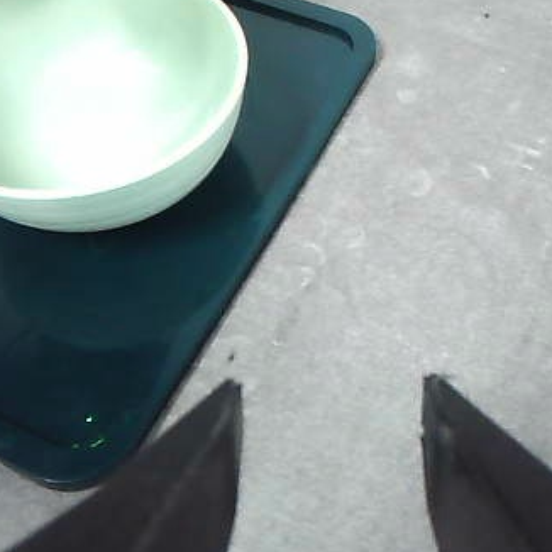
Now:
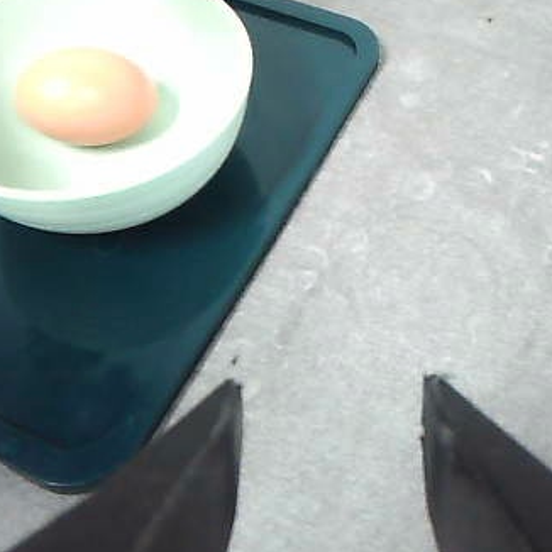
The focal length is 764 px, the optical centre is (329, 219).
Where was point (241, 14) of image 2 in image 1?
[237, 10]
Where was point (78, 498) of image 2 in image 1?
[76, 496]
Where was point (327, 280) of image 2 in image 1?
[324, 276]
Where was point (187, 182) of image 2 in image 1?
[178, 182]
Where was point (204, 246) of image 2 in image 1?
[200, 243]
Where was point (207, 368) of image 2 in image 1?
[204, 364]
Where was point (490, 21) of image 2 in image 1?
[487, 16]
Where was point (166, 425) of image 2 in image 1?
[165, 423]
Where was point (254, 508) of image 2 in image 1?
[251, 505]
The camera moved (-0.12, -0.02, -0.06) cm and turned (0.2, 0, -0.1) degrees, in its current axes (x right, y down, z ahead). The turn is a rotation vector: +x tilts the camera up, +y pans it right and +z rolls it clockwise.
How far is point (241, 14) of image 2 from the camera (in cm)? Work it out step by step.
Same point in image 1: (237, 10)
Lens distortion: small
Without the rotation = (237, 10) rotated by (-0.2, 0, 0.1) degrees = (237, 13)
Shift in x = 237 - 241 = -4 px, too small to triangulate
Estimated depth ~ 41.7 cm
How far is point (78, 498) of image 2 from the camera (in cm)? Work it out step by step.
Same point in image 1: (76, 496)
Lens distortion: small
Without the rotation = (76, 496) rotated by (-0.2, 0, 0.1) degrees = (75, 499)
Shift in x = 75 - 78 = -3 px, too small to triangulate
Estimated depth ~ 26.7 cm
